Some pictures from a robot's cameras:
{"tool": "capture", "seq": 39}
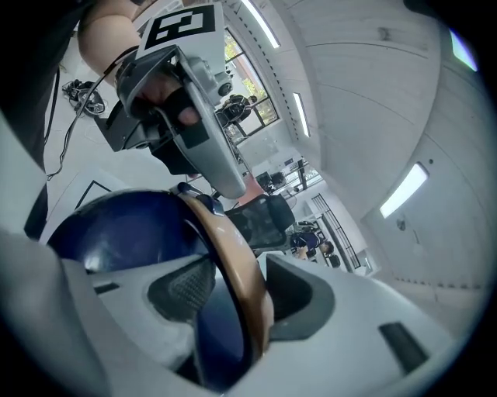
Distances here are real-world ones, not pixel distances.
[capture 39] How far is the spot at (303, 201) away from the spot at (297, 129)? In the real scene, the spot at (303, 201) and the spot at (297, 129) are separated by 5.08m, point to point.
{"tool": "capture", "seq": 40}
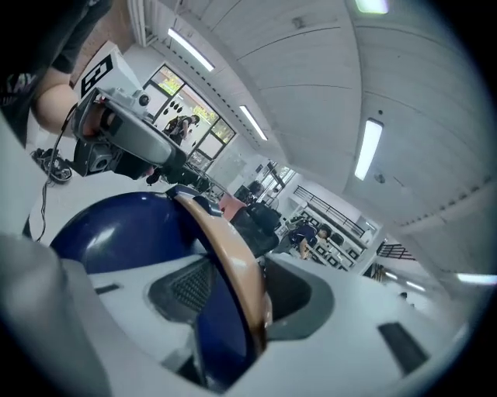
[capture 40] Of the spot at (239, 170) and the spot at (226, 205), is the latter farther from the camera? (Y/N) N.
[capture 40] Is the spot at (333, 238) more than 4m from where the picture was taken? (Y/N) N.
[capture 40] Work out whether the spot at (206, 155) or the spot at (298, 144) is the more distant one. Comparing the spot at (298, 144) and the spot at (206, 155), the more distant object is the spot at (206, 155).
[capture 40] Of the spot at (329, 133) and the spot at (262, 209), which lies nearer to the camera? Of the spot at (262, 209) and the spot at (329, 133), the one nearer the lens is the spot at (262, 209).
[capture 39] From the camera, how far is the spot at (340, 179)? The camera sees the spot at (340, 179) at a depth of 2.70m.
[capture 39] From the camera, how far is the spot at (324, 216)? From where the picture was taken, the spot at (324, 216) is about 2.63m away.
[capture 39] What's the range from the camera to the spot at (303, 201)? In camera coordinates, the spot at (303, 201) has a depth of 7.39m.
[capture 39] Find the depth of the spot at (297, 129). The spot at (297, 129) appears at a camera distance of 3.62m.
